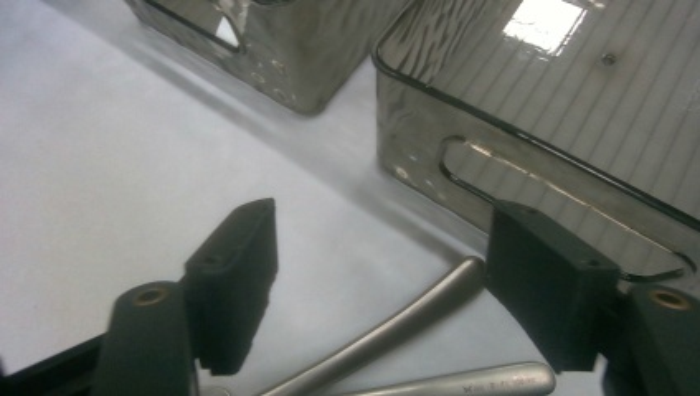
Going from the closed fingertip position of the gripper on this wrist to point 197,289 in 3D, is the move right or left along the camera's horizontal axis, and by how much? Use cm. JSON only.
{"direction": "left", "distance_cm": 3.7}

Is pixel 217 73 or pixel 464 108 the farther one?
pixel 217 73

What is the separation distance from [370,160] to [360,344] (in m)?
0.090

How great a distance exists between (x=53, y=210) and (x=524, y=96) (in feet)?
0.857

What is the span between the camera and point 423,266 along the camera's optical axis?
168mm

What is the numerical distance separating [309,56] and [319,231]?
8.2 centimetres

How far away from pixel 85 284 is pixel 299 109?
0.452 feet

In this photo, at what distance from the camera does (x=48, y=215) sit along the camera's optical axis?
0.617 feet

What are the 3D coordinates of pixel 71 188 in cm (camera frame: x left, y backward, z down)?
(15.1, -19.3, -0.5)

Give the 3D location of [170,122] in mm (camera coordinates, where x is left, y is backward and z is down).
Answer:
(103, -205, -43)

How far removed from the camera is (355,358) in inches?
5.87

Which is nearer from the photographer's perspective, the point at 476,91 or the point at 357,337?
the point at 357,337

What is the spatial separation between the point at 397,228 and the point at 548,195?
77mm

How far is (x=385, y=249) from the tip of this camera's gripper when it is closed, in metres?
0.063

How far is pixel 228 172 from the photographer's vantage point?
19.2 cm

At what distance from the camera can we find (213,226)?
0.593 feet

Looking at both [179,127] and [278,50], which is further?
[179,127]

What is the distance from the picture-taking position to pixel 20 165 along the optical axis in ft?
0.656

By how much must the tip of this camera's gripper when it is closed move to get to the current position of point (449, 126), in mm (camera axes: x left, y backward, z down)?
(-24, -6, -30)

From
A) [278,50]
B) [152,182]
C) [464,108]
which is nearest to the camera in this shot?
[464,108]

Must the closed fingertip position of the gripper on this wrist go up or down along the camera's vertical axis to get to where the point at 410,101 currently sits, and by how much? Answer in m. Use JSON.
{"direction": "up", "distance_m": 0.039}

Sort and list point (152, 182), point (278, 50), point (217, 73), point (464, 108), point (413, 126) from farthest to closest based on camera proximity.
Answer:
point (217, 73) > point (152, 182) > point (278, 50) > point (413, 126) > point (464, 108)

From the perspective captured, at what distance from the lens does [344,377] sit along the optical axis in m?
0.150

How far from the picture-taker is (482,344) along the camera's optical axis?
155 mm

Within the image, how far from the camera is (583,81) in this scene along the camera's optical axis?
7.84 inches

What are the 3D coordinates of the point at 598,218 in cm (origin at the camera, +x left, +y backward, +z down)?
(-11.7, -16.7, 1.0)

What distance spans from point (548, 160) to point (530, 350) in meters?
0.092
